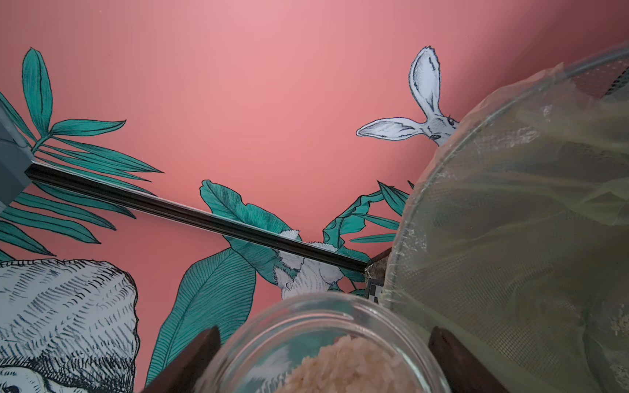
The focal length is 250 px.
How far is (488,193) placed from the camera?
0.211 m

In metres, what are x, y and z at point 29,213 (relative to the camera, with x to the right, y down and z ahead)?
(-0.665, 0.037, 0.593)

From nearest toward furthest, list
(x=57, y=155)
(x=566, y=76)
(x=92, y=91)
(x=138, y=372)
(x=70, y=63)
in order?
(x=566, y=76)
(x=70, y=63)
(x=92, y=91)
(x=138, y=372)
(x=57, y=155)

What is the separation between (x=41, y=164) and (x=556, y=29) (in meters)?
1.030

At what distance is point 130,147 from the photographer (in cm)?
55.9

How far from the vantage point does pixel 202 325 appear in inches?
24.26

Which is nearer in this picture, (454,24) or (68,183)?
(454,24)

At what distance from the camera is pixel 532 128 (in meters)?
0.164

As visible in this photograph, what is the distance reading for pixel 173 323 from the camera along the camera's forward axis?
59.5cm

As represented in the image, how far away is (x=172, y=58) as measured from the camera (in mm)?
398

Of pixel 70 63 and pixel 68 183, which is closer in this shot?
pixel 70 63

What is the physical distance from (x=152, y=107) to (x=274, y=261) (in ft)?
1.595

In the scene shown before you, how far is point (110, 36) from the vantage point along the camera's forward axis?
0.385m

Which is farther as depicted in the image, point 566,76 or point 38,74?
point 38,74

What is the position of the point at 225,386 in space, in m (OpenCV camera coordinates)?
(-0.030, 0.059, 0.082)

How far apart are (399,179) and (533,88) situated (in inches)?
14.66

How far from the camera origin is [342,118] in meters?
0.434

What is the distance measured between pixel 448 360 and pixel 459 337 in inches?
7.31

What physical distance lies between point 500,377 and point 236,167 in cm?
53.8

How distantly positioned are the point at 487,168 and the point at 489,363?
0.169 meters

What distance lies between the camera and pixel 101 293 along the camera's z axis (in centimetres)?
57.1

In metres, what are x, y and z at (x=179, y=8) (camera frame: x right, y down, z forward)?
(-0.183, -0.239, 0.343)

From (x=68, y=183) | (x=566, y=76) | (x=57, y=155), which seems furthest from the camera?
(x=68, y=183)
